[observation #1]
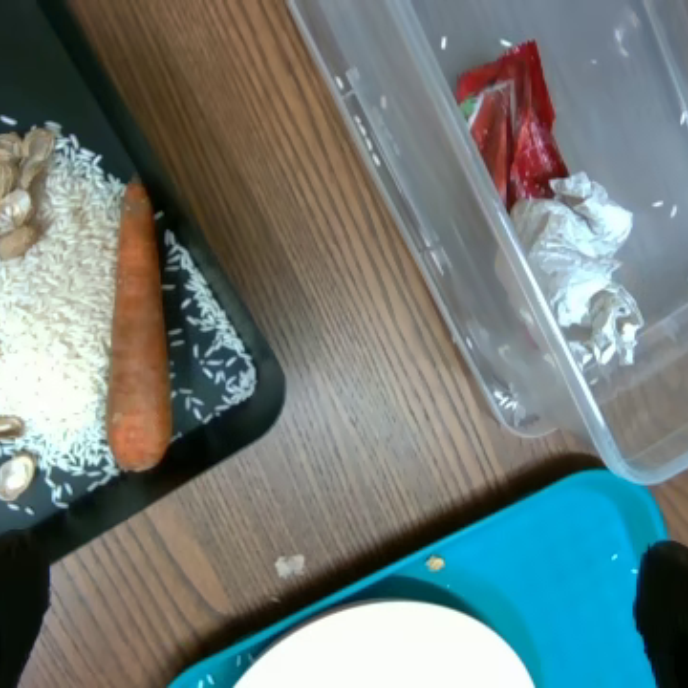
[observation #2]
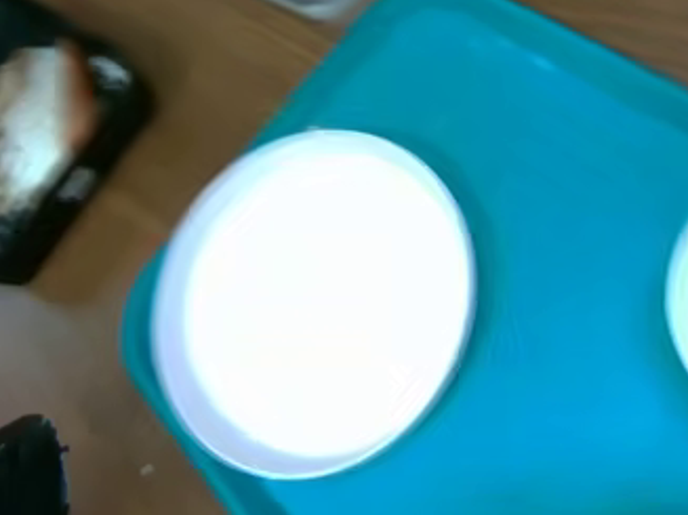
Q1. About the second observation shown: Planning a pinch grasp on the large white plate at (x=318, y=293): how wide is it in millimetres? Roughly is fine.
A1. Around 186 mm

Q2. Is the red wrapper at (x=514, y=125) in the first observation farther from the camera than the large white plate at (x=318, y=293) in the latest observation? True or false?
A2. False

